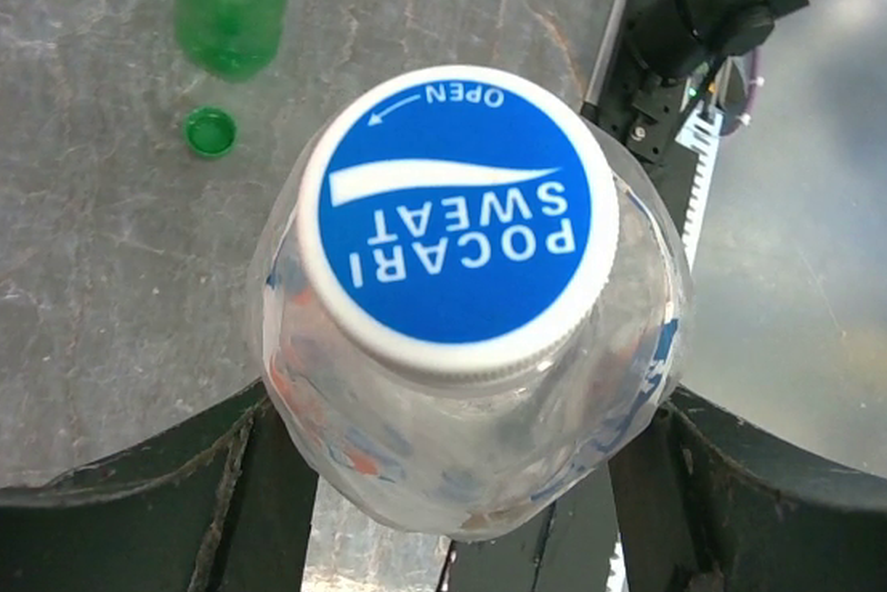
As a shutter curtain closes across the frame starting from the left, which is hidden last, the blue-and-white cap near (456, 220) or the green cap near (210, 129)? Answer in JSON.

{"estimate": "the blue-and-white cap"}

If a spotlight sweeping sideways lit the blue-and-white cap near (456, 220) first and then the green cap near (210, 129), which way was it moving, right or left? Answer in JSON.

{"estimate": "left"}

